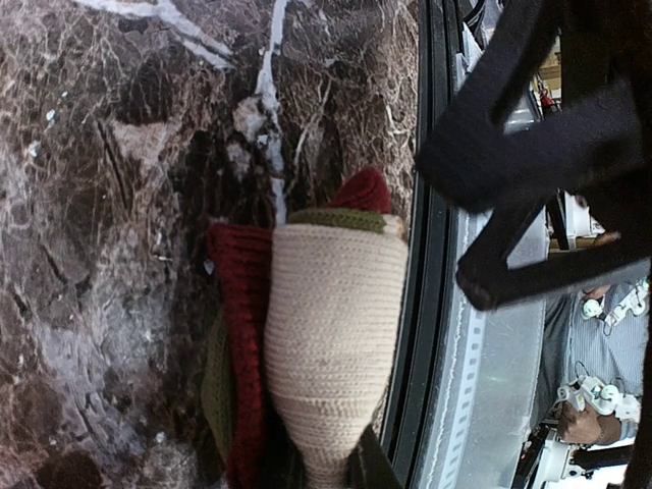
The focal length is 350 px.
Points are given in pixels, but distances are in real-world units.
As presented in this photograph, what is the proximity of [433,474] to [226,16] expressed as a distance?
25.9cm

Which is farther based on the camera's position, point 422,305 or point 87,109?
point 422,305

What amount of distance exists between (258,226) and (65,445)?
7.9 cm

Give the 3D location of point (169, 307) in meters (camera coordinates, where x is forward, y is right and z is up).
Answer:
(0.080, -0.036, -0.015)

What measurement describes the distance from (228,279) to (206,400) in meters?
0.03

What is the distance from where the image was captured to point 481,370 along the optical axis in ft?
0.79

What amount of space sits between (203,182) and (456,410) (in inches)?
8.42

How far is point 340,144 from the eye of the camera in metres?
0.13

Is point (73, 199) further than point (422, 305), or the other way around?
point (422, 305)

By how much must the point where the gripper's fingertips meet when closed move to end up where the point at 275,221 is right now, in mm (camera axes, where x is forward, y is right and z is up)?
(15, -15, 59)

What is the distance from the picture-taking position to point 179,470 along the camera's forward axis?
3.03 inches

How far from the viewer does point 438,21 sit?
224 mm

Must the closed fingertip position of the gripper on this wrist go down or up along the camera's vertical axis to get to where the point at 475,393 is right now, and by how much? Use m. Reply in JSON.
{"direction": "down", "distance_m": 0.061}

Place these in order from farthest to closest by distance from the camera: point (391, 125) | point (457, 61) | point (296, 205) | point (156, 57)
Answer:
point (457, 61), point (391, 125), point (296, 205), point (156, 57)

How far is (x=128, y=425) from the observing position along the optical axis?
0.07 metres

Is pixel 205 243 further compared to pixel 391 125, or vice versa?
pixel 391 125

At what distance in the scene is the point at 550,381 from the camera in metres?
0.71

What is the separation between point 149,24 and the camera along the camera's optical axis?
0.07 m

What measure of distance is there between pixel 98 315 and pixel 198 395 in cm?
3.4

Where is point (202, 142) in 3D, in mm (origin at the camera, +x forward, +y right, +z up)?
(88, -31, 28)

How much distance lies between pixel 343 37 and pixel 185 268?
0.12 metres

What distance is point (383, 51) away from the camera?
0.16 meters

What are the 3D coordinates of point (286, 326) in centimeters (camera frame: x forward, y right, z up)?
(7.5, -0.7, -1.8)

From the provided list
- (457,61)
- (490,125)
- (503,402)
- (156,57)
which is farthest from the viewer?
(503,402)

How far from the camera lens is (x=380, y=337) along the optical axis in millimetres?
80

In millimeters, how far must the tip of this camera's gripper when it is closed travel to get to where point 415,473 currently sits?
130

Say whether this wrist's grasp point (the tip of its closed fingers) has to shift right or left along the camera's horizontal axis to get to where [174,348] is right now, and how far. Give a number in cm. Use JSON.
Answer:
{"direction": "left", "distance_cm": 3.8}
